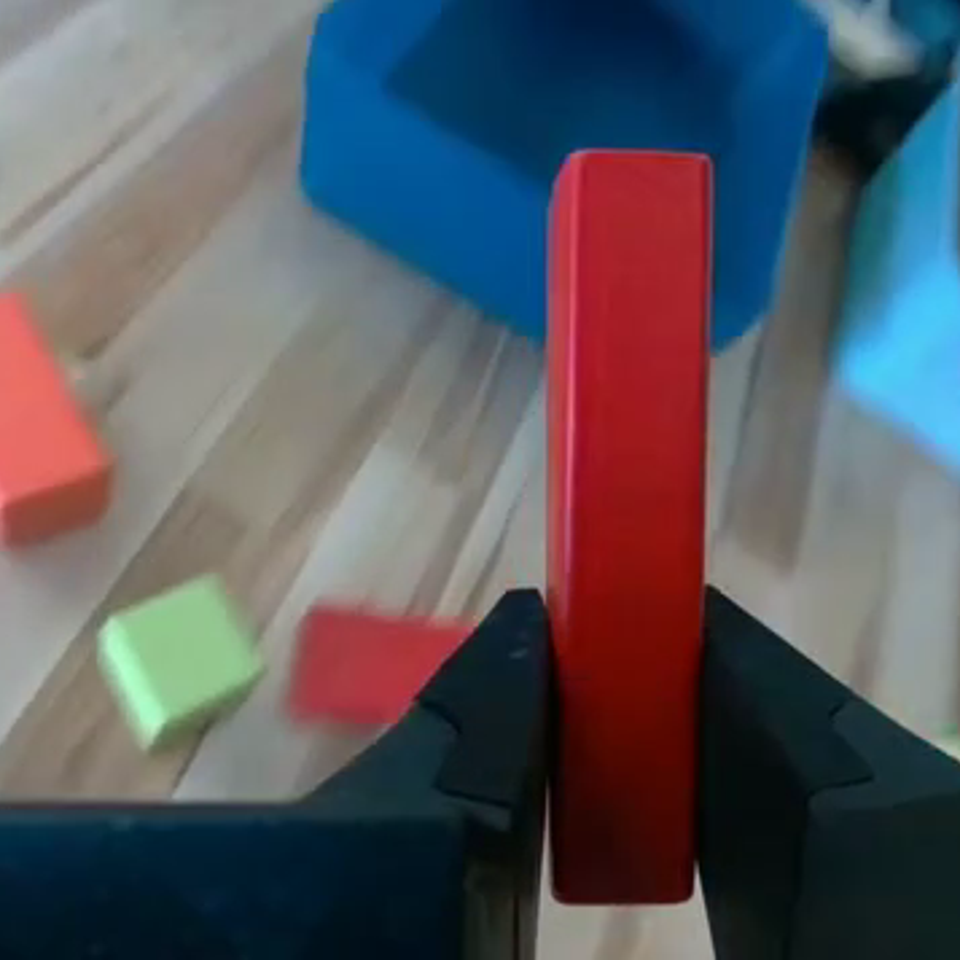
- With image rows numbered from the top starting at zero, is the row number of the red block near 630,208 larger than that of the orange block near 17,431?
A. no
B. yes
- A
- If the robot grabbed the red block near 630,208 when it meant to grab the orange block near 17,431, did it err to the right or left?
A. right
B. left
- A
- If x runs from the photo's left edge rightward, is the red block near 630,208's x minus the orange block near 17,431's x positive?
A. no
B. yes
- B
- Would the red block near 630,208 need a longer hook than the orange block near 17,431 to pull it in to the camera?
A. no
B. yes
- A
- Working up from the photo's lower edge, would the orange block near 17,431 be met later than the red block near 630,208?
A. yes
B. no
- B
